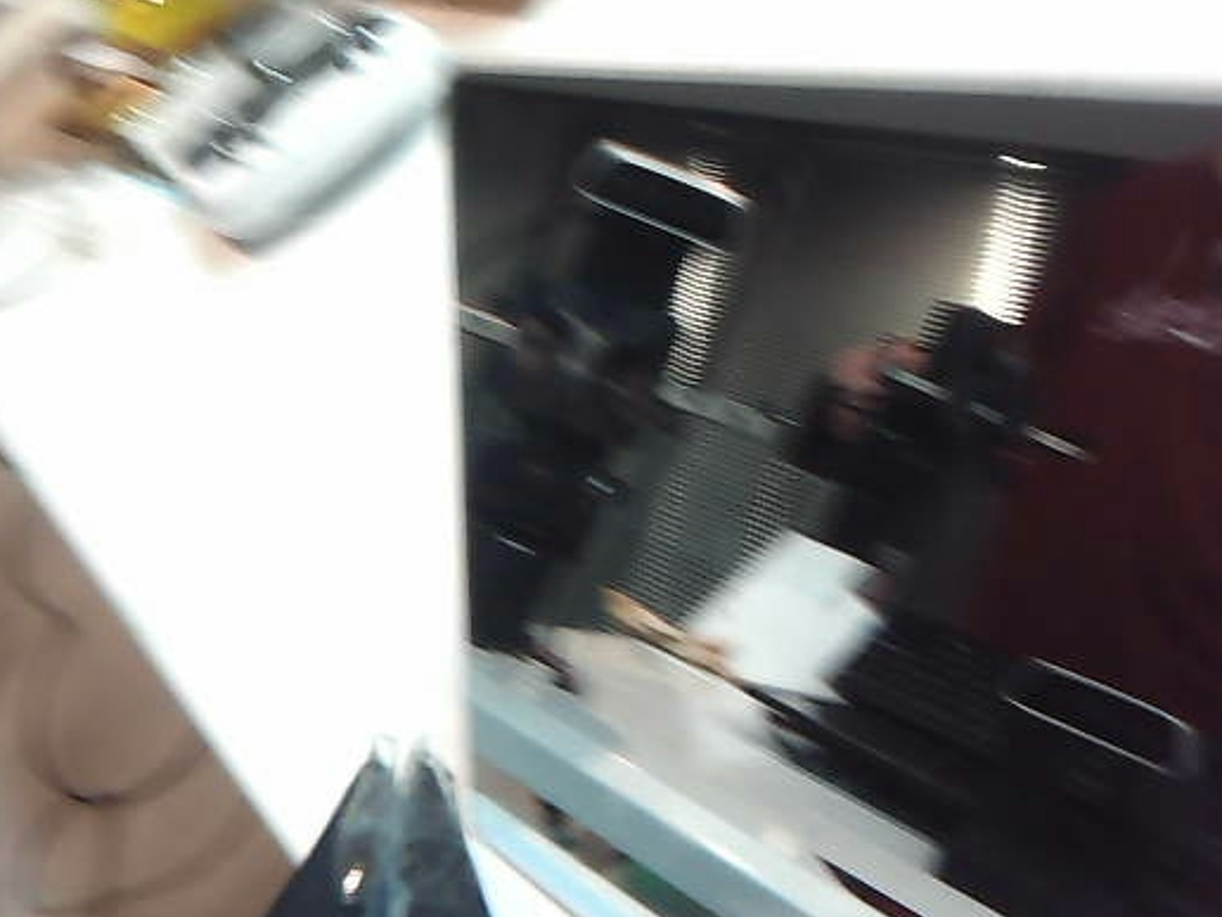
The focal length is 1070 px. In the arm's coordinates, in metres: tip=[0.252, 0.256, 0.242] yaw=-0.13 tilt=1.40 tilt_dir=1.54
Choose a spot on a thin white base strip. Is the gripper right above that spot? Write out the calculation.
Thin white base strip: at (669, 809)
Going straight down, the gripper lands: below the image
Error right in the image: about -0.051 m
Error up in the image: about 0.095 m
Image right, in the arm's axes = (cos(yaw), sin(yaw)) = (cos(-0.13), sin(-0.13)) = (0.992, -0.130)
Image up, in the arm's axes = (-sin(yaw), cos(yaw)) = (0.130, 0.992)
Move = error right * image right + error up * image up = -0.051 * (0.992, -0.130) + 0.095 * (0.130, 0.992) = (-0.038, 0.101) m
Goal = tip + move = (0.252, 0.256) + (-0.038, 0.101) = (0.214, 0.357) m
Length of the move = sqrt((-0.038)^2 + 0.101^2) = 0.108 m
Lined up (within 0.02 m)? 0.108 >= 0.02, so no
